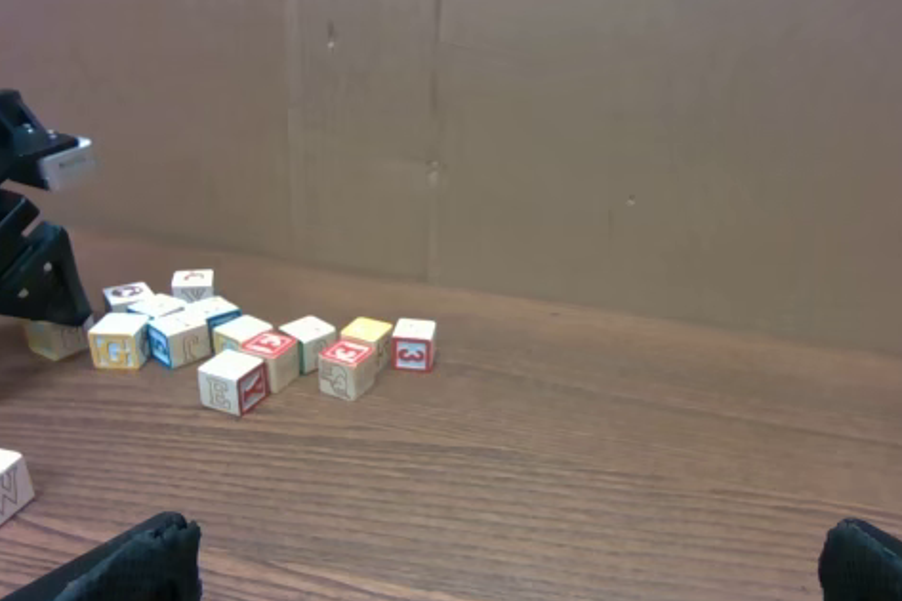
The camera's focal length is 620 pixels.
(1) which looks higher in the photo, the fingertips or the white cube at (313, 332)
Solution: the white cube at (313, 332)
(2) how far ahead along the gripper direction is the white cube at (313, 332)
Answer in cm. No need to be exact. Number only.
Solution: 34
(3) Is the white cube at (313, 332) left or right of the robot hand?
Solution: left
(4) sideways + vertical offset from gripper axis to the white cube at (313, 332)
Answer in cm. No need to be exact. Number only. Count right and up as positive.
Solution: [-16, -13]
